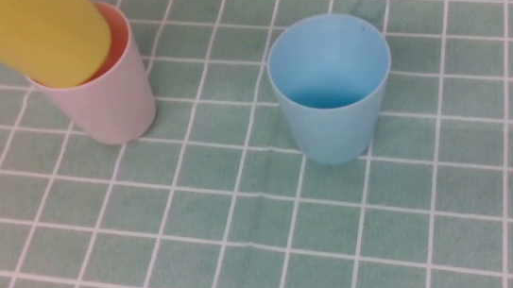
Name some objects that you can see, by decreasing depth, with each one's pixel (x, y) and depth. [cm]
- light blue cup: [328, 74], 41.4 cm
- pink cup: [116, 106], 40.5 cm

